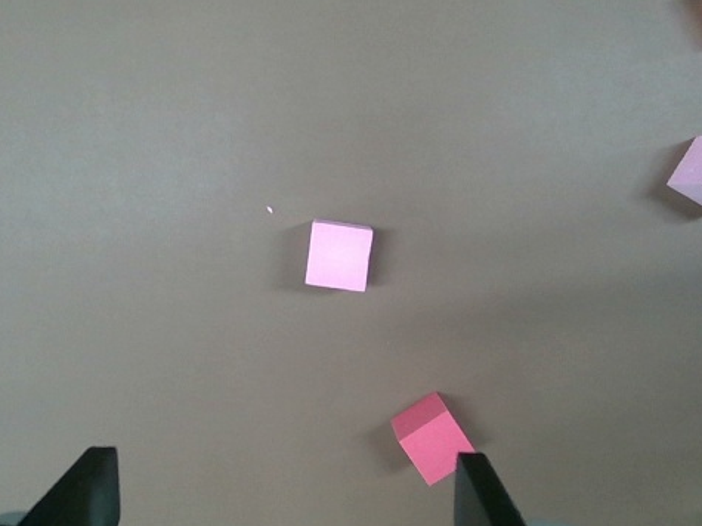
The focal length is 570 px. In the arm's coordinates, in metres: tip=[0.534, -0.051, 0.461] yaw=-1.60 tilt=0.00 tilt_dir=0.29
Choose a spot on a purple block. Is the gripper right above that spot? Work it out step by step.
Purple block: pixel (340, 247)
Where the gripper would land: (315, 286)
Error right in the picture ≈ 0.027 m
Error up in the picture ≈ 0.045 m
Picture right, in the arm's axes = (cos(yaw), sin(yaw)) = (cos(-1.60), sin(-1.60)) = (-0.029, -1.000)
Picture up, in the arm's axes = (-sin(yaw), cos(yaw)) = (1.000, -0.029)
Move = error right × picture right + error up × picture up = 0.027 × (-0.029, -1.000) + 0.045 × (1.000, -0.029) = (0.044, -0.028) m
Goal = tip + move = (0.534, -0.051) + (0.044, -0.028) = (0.578, -0.079) m
Length of the move = √(0.044² + (-0.028)²) = 0.052 m
Lined up (within 0.02 m)? 0.052 ≥ 0.02, so no
